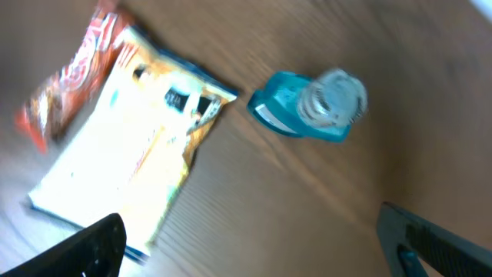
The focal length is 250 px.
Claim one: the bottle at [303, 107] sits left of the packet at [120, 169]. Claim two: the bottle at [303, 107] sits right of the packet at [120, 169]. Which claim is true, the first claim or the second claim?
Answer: the second claim
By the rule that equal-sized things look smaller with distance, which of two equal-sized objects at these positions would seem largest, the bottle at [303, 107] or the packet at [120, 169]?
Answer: the bottle
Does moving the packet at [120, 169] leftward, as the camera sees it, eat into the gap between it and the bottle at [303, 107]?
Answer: no
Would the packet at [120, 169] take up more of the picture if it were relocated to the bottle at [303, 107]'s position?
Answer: yes
